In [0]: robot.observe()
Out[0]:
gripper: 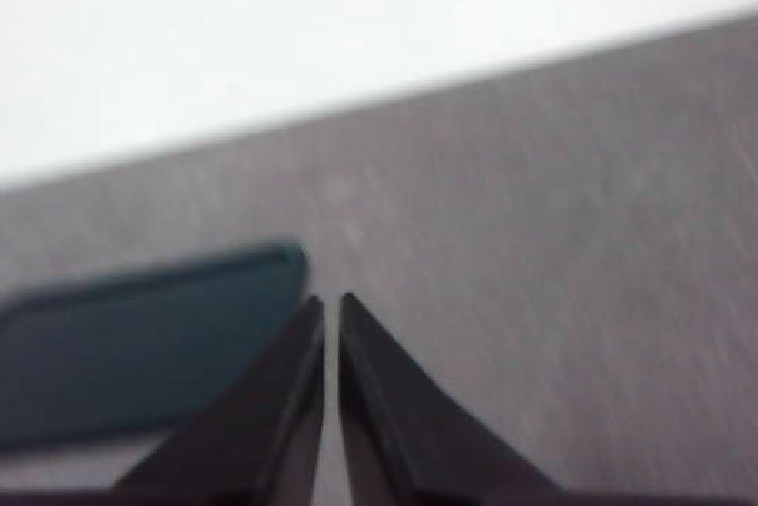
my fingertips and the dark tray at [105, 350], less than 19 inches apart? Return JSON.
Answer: {"answer": true}
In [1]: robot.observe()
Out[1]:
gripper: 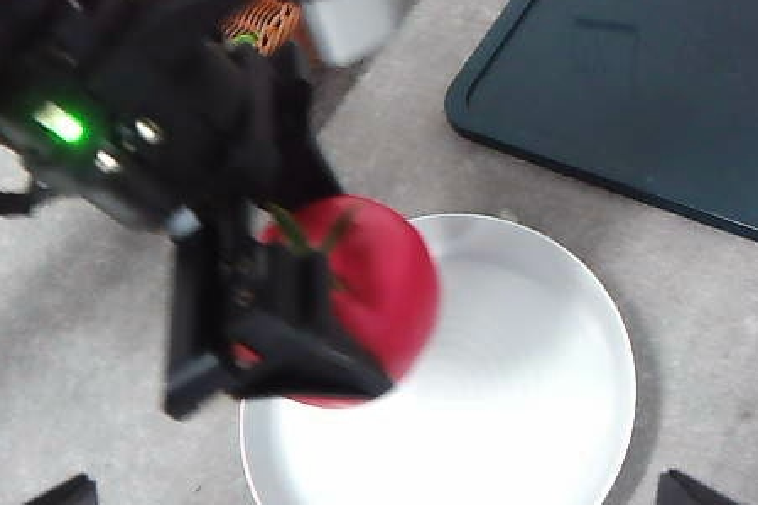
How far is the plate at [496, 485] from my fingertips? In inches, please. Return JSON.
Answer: {"answer_in": 8.7}
